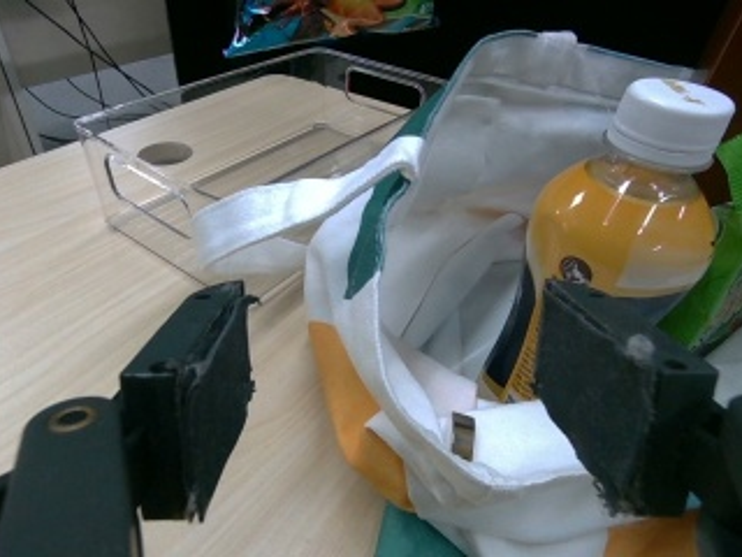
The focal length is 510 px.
Which of the image's two halves, left or right, should you print if you want the white cap at column 666, row 128 in the print? -> right
If objects in the photo were listed from top to bottom, which of the bottle at column 622, row 226 or the white cap at column 666, row 128 would come earlier? -> the white cap
